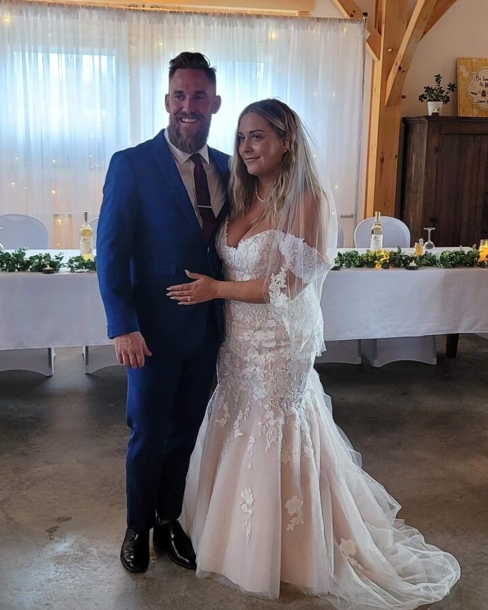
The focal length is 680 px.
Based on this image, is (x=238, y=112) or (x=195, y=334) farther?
(x=238, y=112)

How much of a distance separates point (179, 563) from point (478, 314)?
8.26 ft

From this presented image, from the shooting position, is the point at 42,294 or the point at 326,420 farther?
the point at 42,294

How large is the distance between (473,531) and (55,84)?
17.3 feet

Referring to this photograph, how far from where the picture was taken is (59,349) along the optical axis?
4885 mm

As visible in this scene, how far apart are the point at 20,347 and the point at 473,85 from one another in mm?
5533

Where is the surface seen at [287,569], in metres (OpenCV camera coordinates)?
(0.14, 0.85, 2.19)

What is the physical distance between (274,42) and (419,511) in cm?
503

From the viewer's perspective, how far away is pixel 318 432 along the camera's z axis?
7.46 feet

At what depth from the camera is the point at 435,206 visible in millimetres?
6596

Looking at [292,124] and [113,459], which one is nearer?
[292,124]

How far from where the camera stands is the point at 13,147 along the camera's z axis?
20.5 feet

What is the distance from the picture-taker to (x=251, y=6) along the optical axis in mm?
6470

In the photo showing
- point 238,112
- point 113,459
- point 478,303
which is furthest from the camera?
point 238,112

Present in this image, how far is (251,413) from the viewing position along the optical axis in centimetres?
222

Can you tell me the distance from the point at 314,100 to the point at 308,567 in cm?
535

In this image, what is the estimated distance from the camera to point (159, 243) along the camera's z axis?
2.05m

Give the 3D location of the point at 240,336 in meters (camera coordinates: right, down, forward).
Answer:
(-0.01, 0.10, 2.24)

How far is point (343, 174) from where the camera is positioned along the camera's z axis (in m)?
6.91

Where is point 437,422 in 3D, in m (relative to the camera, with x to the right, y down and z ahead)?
(1.06, 0.64, 3.71)

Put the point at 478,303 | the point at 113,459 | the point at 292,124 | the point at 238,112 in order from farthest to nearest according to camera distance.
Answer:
the point at 238,112 → the point at 478,303 → the point at 113,459 → the point at 292,124

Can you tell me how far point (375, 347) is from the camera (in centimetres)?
448

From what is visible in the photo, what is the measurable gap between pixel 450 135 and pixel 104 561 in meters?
5.40
